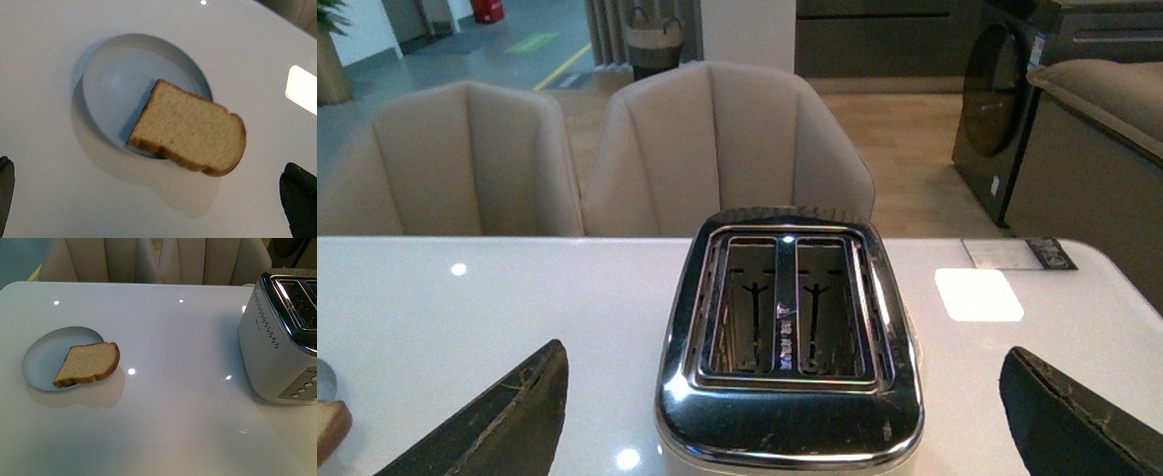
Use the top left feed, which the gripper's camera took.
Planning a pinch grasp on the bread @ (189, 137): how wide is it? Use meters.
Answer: About 0.142 m
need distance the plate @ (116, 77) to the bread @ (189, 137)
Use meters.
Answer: About 0.135 m
